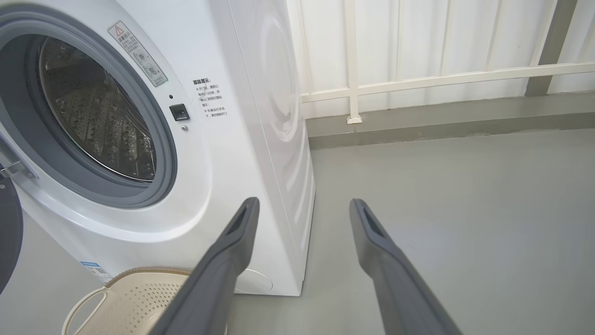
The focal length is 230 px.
Prompt: In terms of distance to the camera, which is greater: pixel (116, 284) or pixel (54, 255)? Tell me briefly.
Response: Pixel (54, 255), it's more distant.

Prompt: In the actual world, pixel (522, 271) is how far from pixel (367, 89)? In cm, please. Tell me briefly.
Response: Around 82.6 cm, point to point.

Prompt: What's the camera depth reading for pixel (367, 89)? In cm, please. Tell me briefly.
Response: 103.3 cm from the camera.

Prompt: How far away does pixel (447, 78) sit from the point where this was shot? In cm, please. Tell me briefly.
Response: 99.4 cm from the camera.

Prompt: Camera-to-pixel (522, 271) range? In cm, please. Tell me briefly.
Response: Somewhere near 47.3 cm.

Prompt: Find the depth of pixel (475, 145). In cm, please. Tell me briefly.
Response: It's roughly 93.6 cm from the lens.

